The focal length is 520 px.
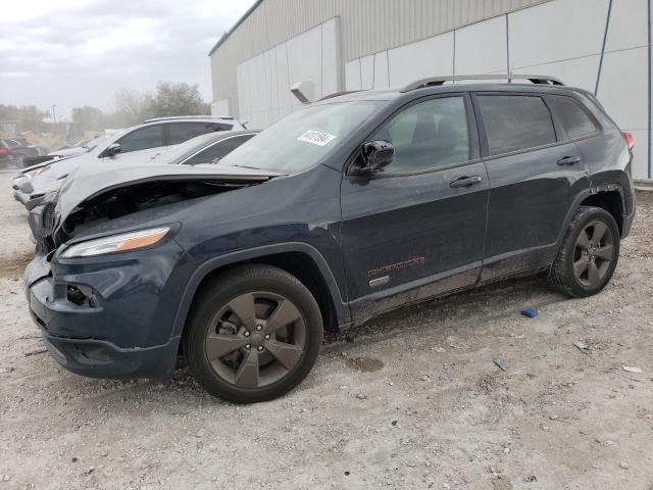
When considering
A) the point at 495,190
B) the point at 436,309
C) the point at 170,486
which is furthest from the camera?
the point at 436,309

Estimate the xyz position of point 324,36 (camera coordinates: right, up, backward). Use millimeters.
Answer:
(-57, 7768, -19438)

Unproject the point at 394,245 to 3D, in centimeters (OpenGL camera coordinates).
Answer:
(41, 0, -316)

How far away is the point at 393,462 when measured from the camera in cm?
241

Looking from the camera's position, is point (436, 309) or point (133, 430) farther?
point (436, 309)

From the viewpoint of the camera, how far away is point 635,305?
4.12m

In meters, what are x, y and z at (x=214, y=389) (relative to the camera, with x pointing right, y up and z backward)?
(-0.60, -0.78, -2.81)

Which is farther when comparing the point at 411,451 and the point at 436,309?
the point at 436,309

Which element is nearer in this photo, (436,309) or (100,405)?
(100,405)

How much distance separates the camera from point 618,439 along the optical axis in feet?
8.25

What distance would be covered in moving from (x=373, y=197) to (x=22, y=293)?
3.93 metres

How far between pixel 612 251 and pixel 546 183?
41.6 inches

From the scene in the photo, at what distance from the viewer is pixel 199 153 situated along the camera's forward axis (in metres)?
6.39

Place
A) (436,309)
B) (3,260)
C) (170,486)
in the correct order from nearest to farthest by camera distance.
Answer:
(170,486) < (436,309) < (3,260)

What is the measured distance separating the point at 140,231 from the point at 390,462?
1.63 meters

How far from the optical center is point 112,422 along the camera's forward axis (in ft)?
9.30

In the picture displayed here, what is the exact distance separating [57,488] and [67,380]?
3.59ft

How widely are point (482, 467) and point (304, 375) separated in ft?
3.55

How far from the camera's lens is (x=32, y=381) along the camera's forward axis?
3.33 meters

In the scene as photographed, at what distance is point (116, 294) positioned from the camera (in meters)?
2.49

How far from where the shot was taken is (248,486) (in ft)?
7.54

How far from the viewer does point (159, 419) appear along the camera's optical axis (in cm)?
284

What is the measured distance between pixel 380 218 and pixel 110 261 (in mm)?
1490
